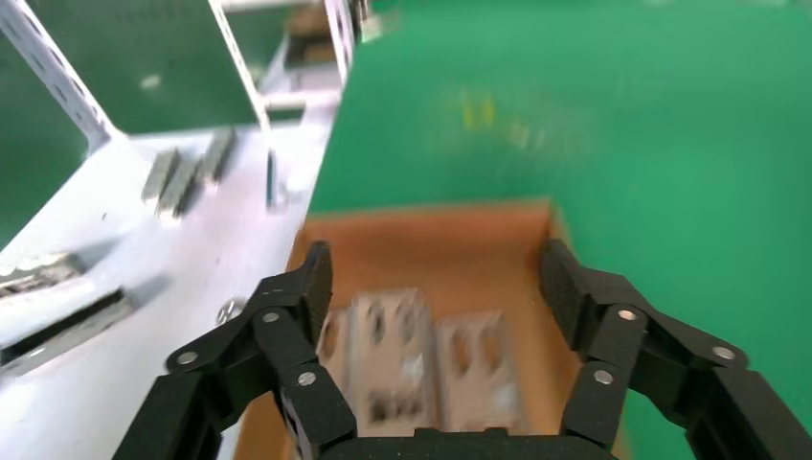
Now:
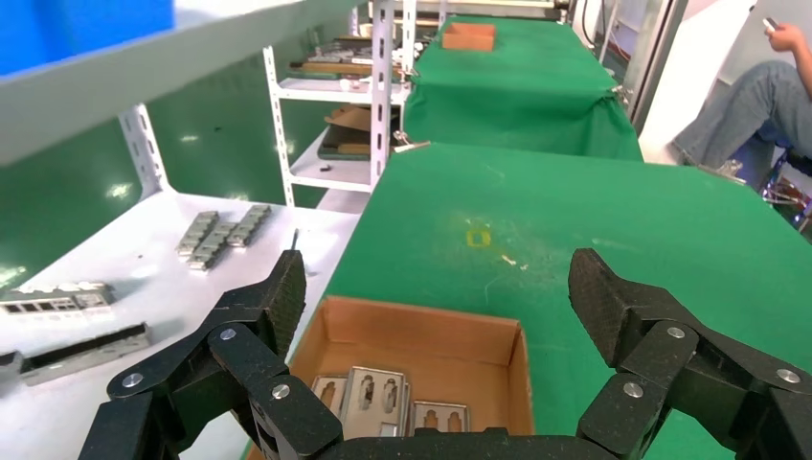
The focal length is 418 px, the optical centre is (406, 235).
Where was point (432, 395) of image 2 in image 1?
[458, 304]
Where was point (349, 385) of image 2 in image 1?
[354, 318]
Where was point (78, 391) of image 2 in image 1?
[69, 373]
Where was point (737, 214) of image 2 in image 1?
[793, 20]
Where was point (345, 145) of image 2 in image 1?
[309, 47]
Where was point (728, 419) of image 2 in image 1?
on the gripper
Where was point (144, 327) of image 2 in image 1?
[122, 292]
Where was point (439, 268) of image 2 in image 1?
[437, 158]
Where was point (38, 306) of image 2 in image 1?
[5, 290]
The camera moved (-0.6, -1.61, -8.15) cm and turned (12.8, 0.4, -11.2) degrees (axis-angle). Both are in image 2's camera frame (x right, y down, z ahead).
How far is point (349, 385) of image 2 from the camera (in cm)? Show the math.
Same point in image 1: (354, 318)
Lens distortion: small
Corrected for the turn = (354, 318) rotated by (-12.8, -0.4, 11.2) degrees = (321, 408)
Shift in x = 321 − 349 = -28 px
Pixels from centre = 321 − 406 = -85 px
Depth = (focal length × move right − pixels from centre × move ahead) ÷ shift = (418 × (-0.6) − (-85) × (-8.15)) ÷ (-28) = (-250.8 − 692.75) ÷ (-28) = -943.55 ÷ (-28) = 33.7 cm
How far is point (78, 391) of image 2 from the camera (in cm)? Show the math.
Same point in image 1: (69, 373)
Lens distortion: small
Corrected for the turn = (69, 373) rotated by (-12.8, -0.4, 11.2) degrees = (2, 408)
Shift in x = 2 − 78 = -76 px
Pixels from centre = 2 − 406 = -404 px
Depth = (focal length × move right − pixels from centre × move ahead) ÷ shift = (418 × (-0.6) − (-404) × (-8.15)) ÷ (-76) = (-250.8 − 3292.6) ÷ (-76) = -3543.4 ÷ (-76) = 46.6 cm
